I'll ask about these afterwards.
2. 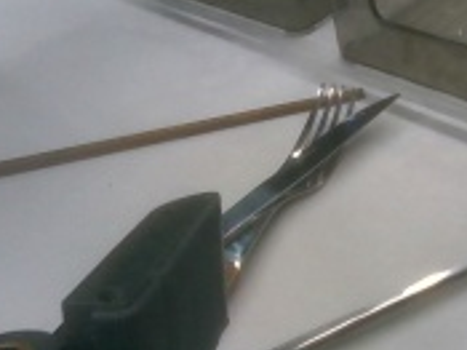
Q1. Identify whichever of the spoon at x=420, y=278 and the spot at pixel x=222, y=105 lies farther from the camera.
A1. spot at pixel x=222, y=105

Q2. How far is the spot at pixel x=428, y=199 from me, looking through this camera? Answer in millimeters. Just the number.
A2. 226

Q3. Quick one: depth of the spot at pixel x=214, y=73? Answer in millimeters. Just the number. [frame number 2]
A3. 341

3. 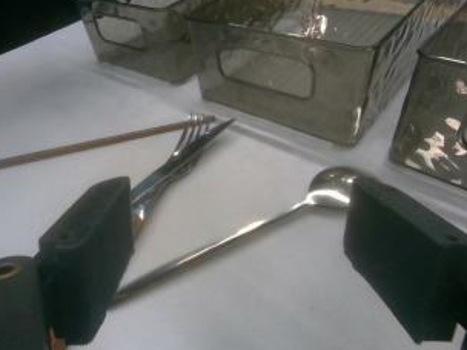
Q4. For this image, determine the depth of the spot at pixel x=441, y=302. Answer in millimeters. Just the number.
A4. 71

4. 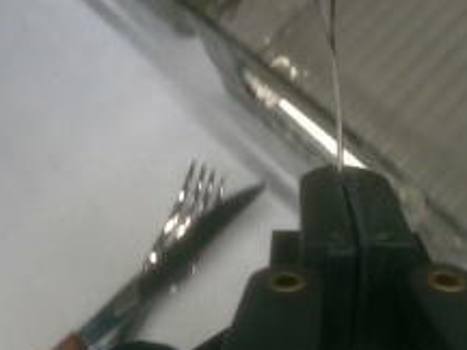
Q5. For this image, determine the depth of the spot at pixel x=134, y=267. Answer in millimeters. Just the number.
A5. 234

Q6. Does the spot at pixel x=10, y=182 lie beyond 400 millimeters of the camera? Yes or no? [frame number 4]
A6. No

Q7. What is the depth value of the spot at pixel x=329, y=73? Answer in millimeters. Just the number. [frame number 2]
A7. 312

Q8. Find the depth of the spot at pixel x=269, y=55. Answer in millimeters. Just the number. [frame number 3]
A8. 263

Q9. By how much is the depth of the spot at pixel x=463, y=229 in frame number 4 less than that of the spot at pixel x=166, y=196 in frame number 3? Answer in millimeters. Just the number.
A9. 32

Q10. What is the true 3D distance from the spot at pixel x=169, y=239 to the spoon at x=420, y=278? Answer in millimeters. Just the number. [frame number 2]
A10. 141

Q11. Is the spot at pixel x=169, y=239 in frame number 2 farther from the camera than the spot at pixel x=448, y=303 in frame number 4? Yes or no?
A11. Yes

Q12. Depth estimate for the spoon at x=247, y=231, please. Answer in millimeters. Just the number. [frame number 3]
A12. 206

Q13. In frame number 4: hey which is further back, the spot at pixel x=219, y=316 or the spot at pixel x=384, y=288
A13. spot at pixel x=219, y=316

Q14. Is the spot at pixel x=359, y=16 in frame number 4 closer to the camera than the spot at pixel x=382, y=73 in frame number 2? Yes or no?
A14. Yes

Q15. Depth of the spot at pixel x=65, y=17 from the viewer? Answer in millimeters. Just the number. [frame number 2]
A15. 445

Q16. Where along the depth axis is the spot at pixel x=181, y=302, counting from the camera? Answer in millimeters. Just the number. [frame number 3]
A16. 178

